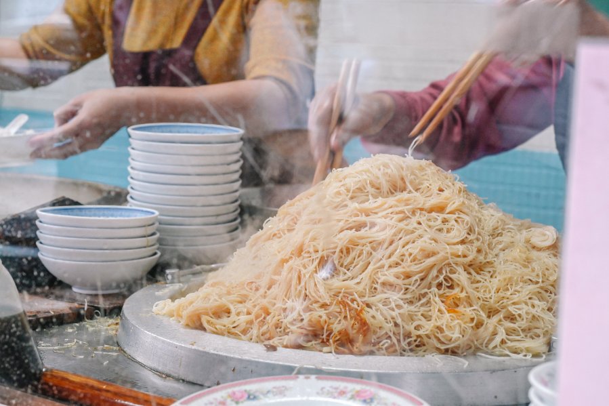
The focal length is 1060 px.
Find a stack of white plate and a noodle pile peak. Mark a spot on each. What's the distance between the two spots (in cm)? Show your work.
Stack of white plate: pixel (188, 187), depth ~ 130.2 cm
Noodle pile peak: pixel (387, 271), depth ~ 103.7 cm
Difference in the image plane ~ 24.0 cm
Depth difference = 130.2 - 103.7 = 26.5 cm
Total distance = sqrt(difference in the image plane**2 + depth difference**2) = sqrt(24.0**2 + 26.5**2) = 35.8 cm
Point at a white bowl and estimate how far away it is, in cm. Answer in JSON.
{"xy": [97, 232], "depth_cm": 123.7}
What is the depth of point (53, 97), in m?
1.53
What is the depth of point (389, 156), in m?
1.13
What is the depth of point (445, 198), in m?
1.10
